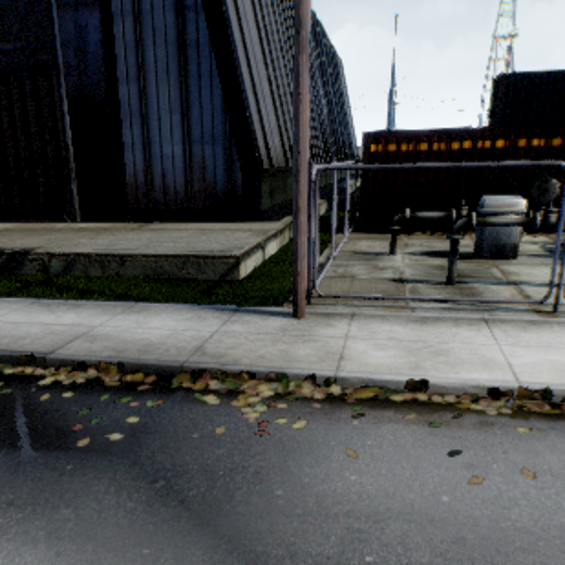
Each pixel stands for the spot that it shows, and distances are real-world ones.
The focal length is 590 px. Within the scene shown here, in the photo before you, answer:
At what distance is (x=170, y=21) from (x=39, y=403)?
14.2m

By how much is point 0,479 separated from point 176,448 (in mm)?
1519

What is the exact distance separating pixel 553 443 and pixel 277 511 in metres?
2.77

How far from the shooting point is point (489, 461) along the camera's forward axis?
5010 mm

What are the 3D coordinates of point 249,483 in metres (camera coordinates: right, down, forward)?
(-0.27, 1.66, 4.60)

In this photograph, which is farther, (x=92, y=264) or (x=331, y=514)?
(x=92, y=264)

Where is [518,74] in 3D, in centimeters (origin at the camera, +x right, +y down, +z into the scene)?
(1138, -984, 3139)

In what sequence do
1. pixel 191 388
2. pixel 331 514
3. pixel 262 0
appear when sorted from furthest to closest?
pixel 262 0 > pixel 191 388 > pixel 331 514

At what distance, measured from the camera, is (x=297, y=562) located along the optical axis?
11.9 ft

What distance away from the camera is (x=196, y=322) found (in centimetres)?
877

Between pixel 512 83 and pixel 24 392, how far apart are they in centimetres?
3070

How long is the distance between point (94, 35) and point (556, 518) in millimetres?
17960

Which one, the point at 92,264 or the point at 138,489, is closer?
the point at 138,489

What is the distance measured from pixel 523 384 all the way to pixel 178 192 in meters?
14.0

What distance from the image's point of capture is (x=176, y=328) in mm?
8476

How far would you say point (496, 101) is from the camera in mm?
32537

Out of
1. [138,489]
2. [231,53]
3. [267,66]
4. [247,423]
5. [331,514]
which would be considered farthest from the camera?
[267,66]

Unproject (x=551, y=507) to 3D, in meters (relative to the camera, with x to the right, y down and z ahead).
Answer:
(2.01, 1.70, 4.32)

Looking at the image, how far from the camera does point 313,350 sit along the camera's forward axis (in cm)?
744

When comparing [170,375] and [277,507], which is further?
[170,375]

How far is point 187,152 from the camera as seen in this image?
1815 cm

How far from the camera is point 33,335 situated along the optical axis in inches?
320

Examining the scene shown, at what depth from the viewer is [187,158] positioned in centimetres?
1817
